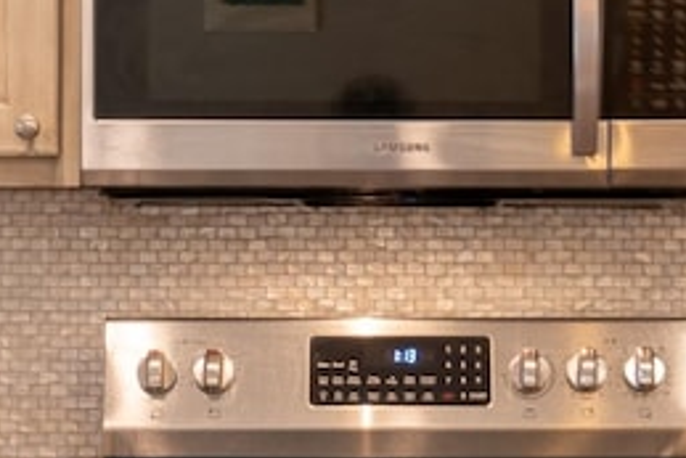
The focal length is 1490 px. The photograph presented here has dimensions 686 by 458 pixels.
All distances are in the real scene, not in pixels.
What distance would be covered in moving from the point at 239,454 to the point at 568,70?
0.71 meters

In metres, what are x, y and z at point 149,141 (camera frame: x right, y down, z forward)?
(-0.25, -0.11, 1.96)

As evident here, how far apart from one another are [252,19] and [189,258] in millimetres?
456

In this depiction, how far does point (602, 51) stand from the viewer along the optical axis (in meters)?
1.95

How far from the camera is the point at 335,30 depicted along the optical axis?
1967 mm

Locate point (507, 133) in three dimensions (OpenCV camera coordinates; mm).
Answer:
(215, -125, 1949)

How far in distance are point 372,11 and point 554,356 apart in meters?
0.55

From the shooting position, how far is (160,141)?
1.96 metres

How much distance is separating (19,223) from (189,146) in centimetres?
45

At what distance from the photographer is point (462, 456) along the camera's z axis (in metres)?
2.12

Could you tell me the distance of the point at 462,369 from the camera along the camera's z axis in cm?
211

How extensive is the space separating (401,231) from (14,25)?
649 mm

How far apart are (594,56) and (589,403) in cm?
51

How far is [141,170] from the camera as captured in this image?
1965mm

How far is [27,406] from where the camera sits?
7.50 ft

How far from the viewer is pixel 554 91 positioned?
6.39 feet

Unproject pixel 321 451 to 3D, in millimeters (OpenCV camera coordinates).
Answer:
(-30, 317, 2128)

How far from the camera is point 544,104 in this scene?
1952mm
